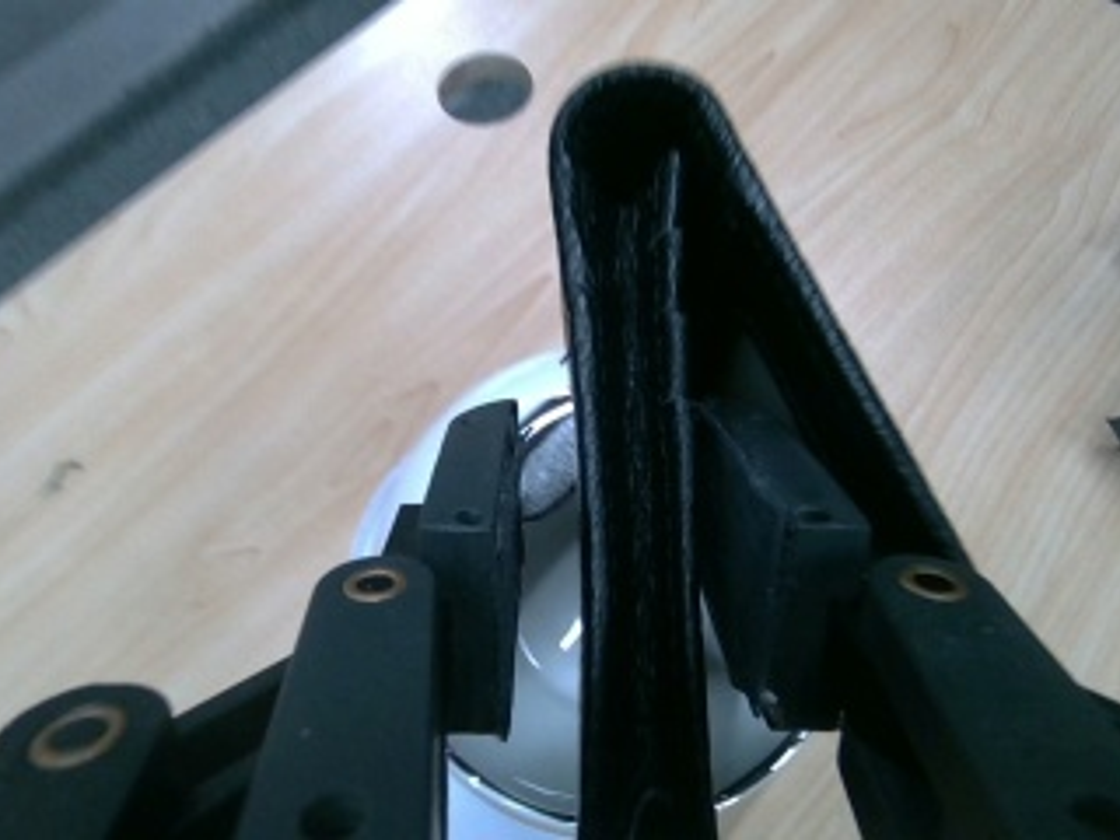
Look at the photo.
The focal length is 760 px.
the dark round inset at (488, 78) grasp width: 0.047 m
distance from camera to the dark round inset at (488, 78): 0.390 m
